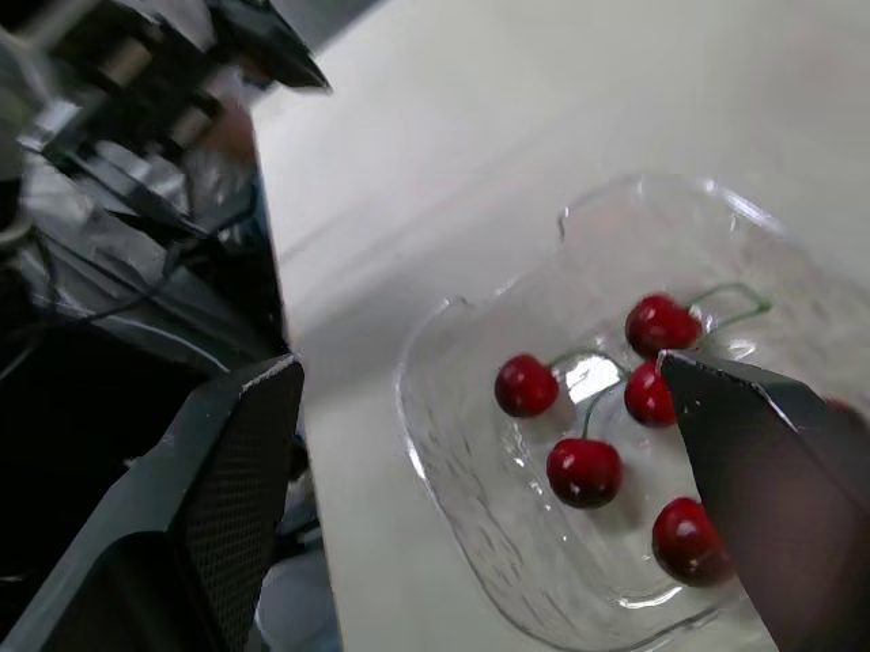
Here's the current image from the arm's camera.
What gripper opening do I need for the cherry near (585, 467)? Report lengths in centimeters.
3.1
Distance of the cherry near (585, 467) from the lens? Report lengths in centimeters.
22.2
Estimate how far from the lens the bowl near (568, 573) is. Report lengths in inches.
8.9
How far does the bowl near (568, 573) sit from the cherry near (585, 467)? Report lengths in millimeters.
47
